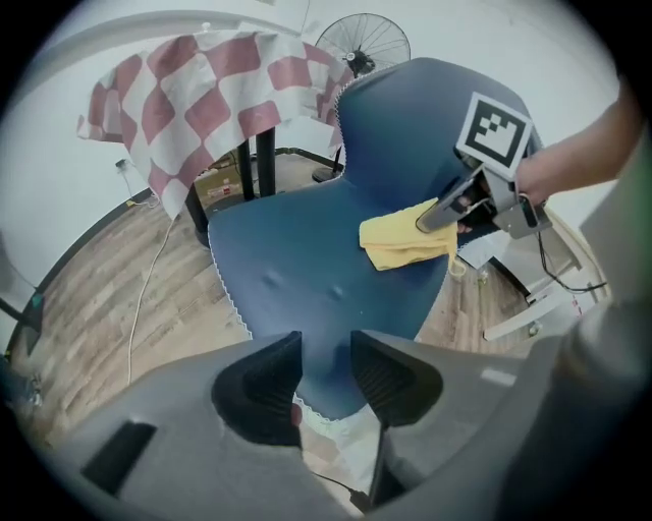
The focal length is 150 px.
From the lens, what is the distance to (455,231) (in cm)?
18.4

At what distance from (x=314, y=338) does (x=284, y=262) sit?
116 mm

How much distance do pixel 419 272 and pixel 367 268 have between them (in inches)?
4.25

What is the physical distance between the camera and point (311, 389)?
13.4 cm

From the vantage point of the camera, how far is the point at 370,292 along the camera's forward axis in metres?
0.219

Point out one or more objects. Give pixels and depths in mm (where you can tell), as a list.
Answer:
- fan (363, 42)
- cloth (405, 235): 226 mm

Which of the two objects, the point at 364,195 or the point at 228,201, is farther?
the point at 228,201

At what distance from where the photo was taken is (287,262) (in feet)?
0.745

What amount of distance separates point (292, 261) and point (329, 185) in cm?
26.8

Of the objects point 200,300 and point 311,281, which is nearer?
point 311,281

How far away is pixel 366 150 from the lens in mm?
334

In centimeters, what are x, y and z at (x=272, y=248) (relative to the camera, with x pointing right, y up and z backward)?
(-8.4, 1.4, -23.7)

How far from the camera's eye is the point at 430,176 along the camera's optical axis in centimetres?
26.5

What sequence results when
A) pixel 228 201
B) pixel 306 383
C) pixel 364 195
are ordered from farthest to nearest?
pixel 228 201 > pixel 364 195 > pixel 306 383

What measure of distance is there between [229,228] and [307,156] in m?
1.980

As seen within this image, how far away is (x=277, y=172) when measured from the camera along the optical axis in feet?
4.510

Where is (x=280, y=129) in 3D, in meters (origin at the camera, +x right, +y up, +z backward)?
(-0.543, 1.560, -1.515)

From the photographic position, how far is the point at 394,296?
0.725ft
